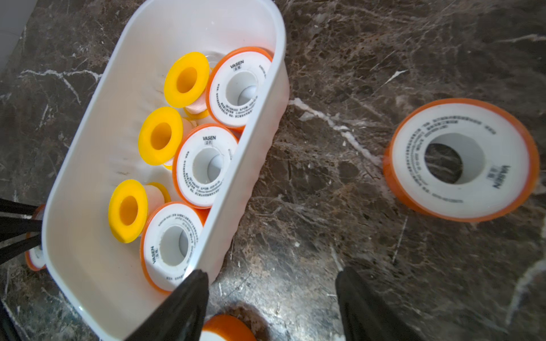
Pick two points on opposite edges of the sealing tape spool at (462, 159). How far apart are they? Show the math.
Actual span ≈ 7.1 cm
Edges: (448, 219), (477, 100)
Span in pixels = √((477 - 448)² + (219 - 100)²) = 122 px
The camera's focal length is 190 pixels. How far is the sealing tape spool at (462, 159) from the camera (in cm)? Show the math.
Depth = focal length · actual span / span in pixels = 190 · 7.1 / 122 = 11.1 cm
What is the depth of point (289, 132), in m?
0.18
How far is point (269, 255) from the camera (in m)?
0.17
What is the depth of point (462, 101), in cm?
12.0
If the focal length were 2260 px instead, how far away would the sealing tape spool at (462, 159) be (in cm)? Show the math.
Depth = focal length · actual span / span in pixels = 2260 · 7.1 / 122 = 131.5 cm
